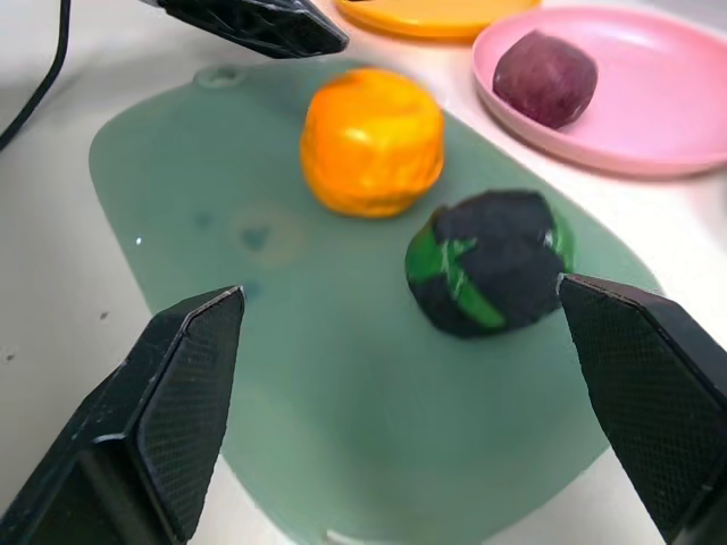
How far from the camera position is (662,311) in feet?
0.239

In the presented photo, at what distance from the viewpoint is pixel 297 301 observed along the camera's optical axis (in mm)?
197

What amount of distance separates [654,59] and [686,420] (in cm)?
38.2

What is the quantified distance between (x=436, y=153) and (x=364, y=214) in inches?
1.74

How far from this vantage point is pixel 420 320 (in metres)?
0.192

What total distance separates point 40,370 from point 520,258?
188mm

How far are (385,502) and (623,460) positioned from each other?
0.291 ft

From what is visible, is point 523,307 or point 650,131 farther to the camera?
point 650,131

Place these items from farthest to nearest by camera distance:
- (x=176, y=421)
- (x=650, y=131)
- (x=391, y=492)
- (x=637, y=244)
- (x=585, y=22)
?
(x=585, y=22) > (x=650, y=131) > (x=637, y=244) > (x=391, y=492) > (x=176, y=421)

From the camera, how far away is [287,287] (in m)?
0.202

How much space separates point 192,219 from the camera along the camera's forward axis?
0.751 feet

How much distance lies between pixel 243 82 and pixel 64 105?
121mm

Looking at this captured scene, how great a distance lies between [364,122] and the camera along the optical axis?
19.2cm

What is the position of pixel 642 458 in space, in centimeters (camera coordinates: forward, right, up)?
(7.3, 4.6, -3.1)

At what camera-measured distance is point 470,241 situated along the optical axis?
0.152m

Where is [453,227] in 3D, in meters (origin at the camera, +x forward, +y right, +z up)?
(0.155, 0.033, 0.015)

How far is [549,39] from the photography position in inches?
10.34

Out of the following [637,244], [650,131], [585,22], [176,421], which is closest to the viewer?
[176,421]

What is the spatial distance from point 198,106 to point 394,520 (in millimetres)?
269

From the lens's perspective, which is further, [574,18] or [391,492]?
[574,18]

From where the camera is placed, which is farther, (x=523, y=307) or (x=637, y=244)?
(x=637, y=244)

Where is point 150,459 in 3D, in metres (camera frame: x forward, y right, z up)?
(0.058, -0.027, -0.024)

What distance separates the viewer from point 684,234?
233mm
